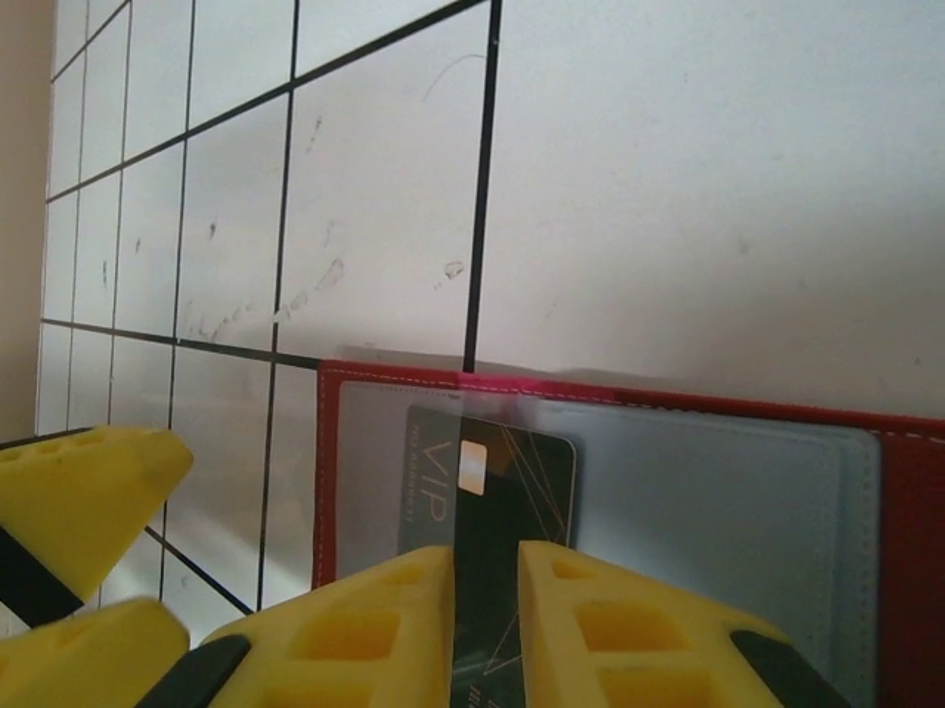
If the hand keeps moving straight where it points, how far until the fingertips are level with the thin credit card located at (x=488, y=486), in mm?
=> roughly 37 mm
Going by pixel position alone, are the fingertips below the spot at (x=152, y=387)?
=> yes
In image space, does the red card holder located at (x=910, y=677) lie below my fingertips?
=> yes
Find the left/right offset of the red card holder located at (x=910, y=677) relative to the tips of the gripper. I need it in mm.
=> right by 61 mm
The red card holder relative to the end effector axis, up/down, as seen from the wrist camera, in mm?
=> down by 5 mm
